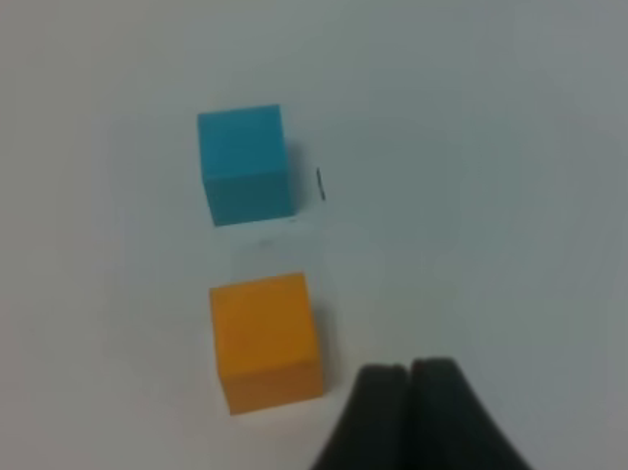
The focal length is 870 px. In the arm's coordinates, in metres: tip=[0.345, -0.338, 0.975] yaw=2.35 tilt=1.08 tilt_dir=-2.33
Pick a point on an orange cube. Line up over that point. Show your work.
Orange cube: at (268, 353)
Spot straight below the gripper: below the picture
Gap right in the picture ≈ -0.054 m
Gap up in the picture ≈ 0.116 m
Picture right, in the arm's axes = (cos(yaw), sin(yaw)) = (cos(2.35), sin(2.35)) = (-0.703, 0.711)
Picture up, in the arm's axes = (-sin(yaw), cos(yaw)) = (-0.711, -0.703)
Move = gap right × picture right + gap up × picture up = -0.054 × (-0.703, 0.711) + 0.116 × (-0.711, -0.703) = (-0.045, -0.120) m
Target = tip + move = (0.345, -0.338) + (-0.045, -0.120) = (0.300, -0.458) m
Length of the move = √((-0.045)² + (-0.120)²) = 0.128 m
Lined up to begin with (within 0.02 m)? 0.128 ≥ 0.02, so no
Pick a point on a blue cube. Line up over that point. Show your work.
Blue cube: at (242, 141)
Spot straight below the gripper: below the picture
Gap right in the picture ≈ -0.073 m
Gap up in the picture ≈ 0.225 m
Picture right, in the arm's axes = (cos(yaw), sin(yaw)) = (cos(2.35), sin(2.35)) = (-0.703, 0.711)
Picture up, in the arm's axes = (-sin(yaw), cos(yaw)) = (-0.711, -0.703)
Move = gap right × picture right + gap up × picture up = -0.073 × (-0.703, 0.711) + 0.225 × (-0.711, -0.703) = (-0.109, -0.210) m
Target = tip + move = (0.345, -0.338) + (-0.109, -0.210) = (0.236, -0.548) m
Length of the move = √((-0.109)² + (-0.210)²) = 0.237 m
Lined up to begin with (within 0.02 m)? 0.237 ≥ 0.02, so no
